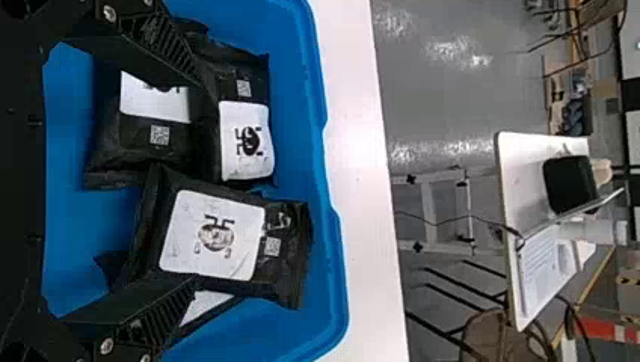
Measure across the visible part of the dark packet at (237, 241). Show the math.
Actual span: about 13.3 cm
Opposite edges: (139, 224), (309, 254)
Span in pixels = sqrt((309 - 139)^2 + (254 - 224)^2) = 173 px
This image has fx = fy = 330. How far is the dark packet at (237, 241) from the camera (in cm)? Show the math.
Depth = focal length * actual span / span in pixels = 330 * 13.3 / 173 = 25.4 cm
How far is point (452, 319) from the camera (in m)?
2.084
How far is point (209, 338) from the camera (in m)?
0.280
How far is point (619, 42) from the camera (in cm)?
609.6
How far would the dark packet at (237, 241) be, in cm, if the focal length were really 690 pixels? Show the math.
Depth = focal length * actual span / span in pixels = 690 * 13.3 / 173 = 53.0 cm
